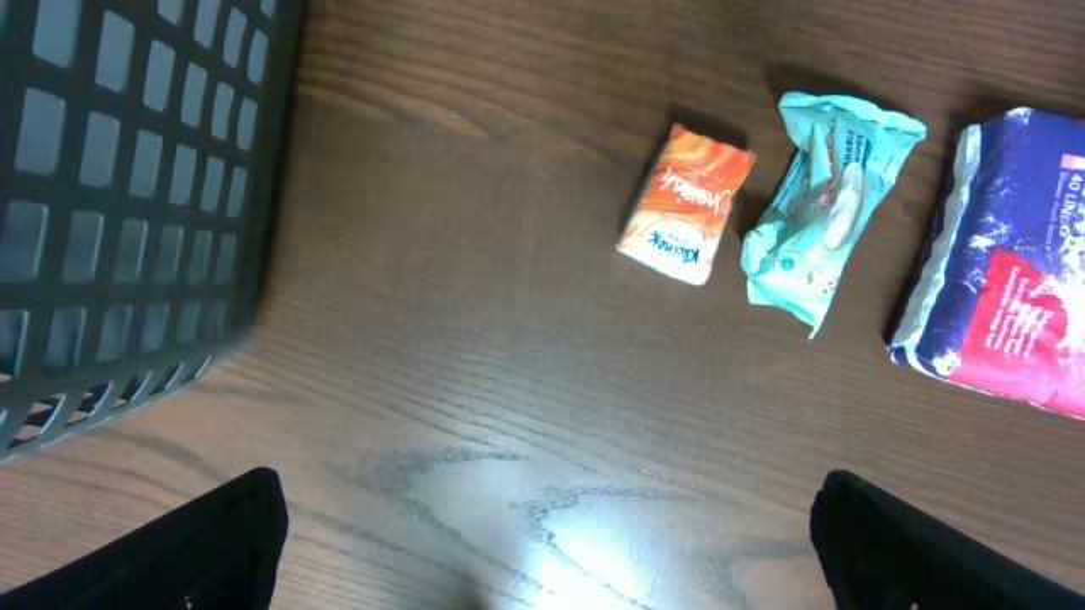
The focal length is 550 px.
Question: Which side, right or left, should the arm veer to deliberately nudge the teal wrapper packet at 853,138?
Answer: right

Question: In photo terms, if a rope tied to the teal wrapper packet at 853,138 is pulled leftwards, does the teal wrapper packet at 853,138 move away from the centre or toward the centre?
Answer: toward the centre

